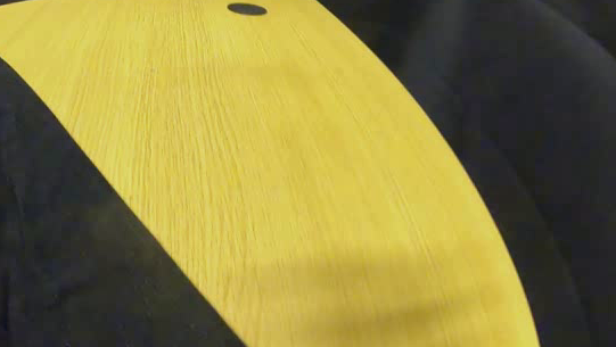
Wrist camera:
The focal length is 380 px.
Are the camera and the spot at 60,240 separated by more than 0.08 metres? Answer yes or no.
yes
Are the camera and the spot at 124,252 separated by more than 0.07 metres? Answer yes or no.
yes
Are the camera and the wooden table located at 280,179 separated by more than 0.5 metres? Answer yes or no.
no
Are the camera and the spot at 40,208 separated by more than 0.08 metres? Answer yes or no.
yes
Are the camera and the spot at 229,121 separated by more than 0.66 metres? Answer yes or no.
no
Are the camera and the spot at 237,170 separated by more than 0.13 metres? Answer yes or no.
yes
